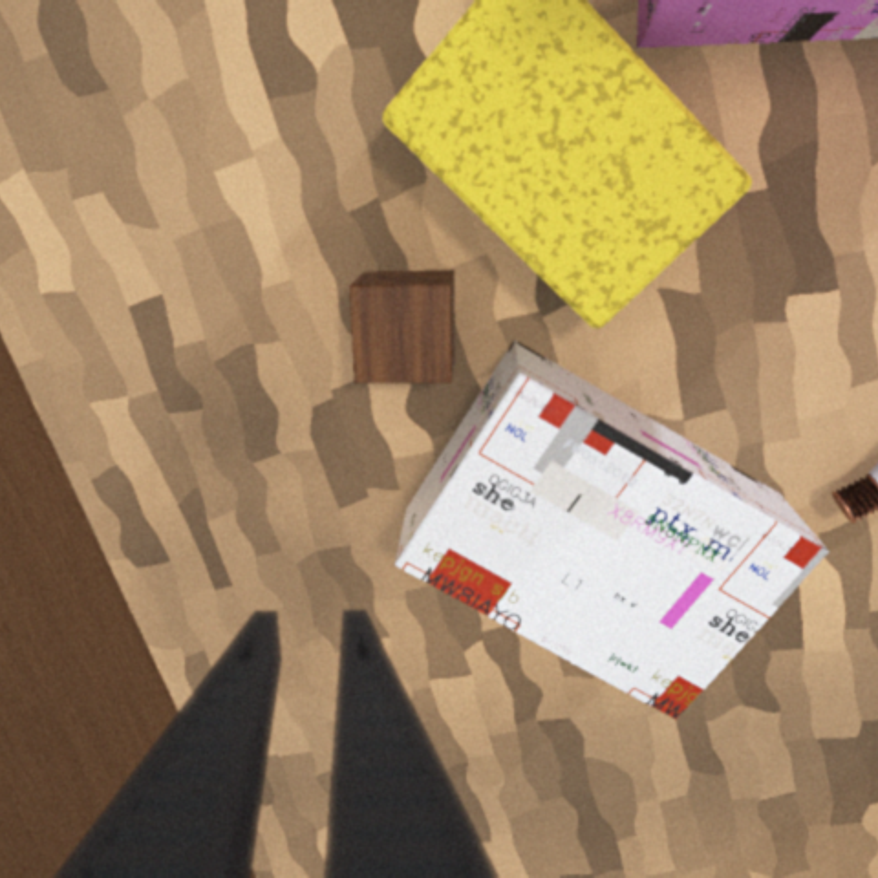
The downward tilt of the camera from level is 70 deg.
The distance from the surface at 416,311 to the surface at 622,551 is 11 cm.
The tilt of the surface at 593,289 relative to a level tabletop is 0 deg.
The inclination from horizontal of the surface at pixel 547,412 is 0 deg.
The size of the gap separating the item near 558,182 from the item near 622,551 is 2 cm.
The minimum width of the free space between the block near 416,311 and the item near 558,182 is 2 cm.
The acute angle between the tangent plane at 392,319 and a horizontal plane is 0 deg.
